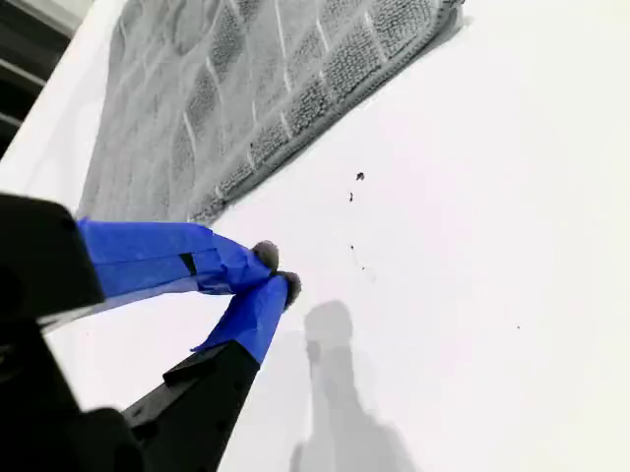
Which of these is closer to the viewer: the point at column 545, row 362 or the point at column 367, row 337?
Options: the point at column 545, row 362 | the point at column 367, row 337
the point at column 545, row 362

Need depth of the point at column 495, row 87 from the camera.
Options: 15.3 cm | 4.4 cm | 8.2 cm
15.3 cm

Tell me if the point at column 2, row 380 is beyond 3 cm from the camera.
Options: No | Yes
Yes

Find the distance between the point at column 571, row 29 and the camera.
Options: 14.1 cm | 1.5 cm | 3.2 cm | 6.7 cm
14.1 cm

dist the point at column 545, row 362 to the point at column 592, row 347?
1.2 cm

Estimate the distance from the camera to the point at column 410, row 337.
Options: 14.4 cm | 27.2 cm | 51.1 cm
14.4 cm

